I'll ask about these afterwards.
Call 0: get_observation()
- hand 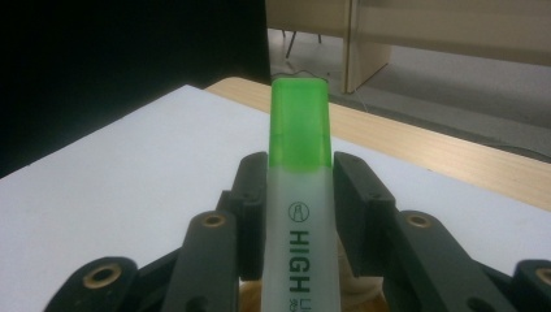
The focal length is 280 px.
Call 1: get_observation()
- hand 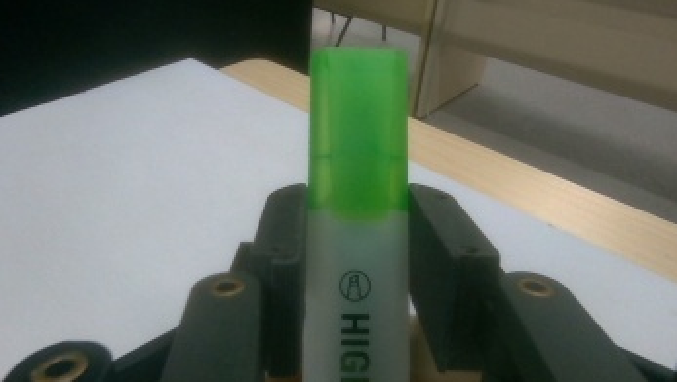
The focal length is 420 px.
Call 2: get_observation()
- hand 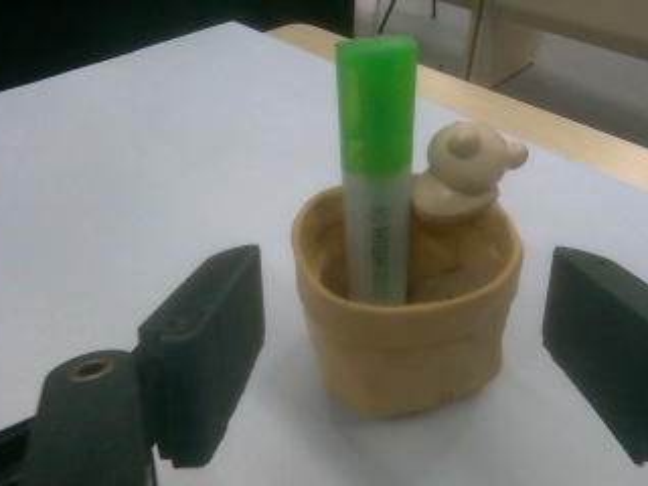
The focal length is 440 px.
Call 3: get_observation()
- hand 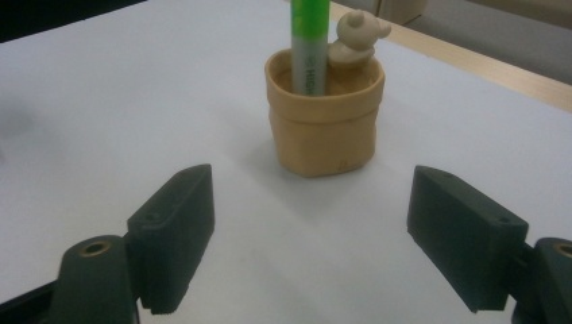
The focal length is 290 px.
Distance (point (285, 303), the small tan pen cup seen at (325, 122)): 111 mm
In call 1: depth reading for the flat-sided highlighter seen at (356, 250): 85 mm
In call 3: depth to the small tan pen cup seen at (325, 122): 181 mm
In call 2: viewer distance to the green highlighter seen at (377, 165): 140 mm
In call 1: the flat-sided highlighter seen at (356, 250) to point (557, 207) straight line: 304 mm
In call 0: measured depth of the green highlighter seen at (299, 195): 84 mm
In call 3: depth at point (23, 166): 238 mm
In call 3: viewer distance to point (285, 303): 172 mm
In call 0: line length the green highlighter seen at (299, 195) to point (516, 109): 1960 mm
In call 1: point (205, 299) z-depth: 66 mm
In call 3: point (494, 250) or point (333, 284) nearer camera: point (494, 250)
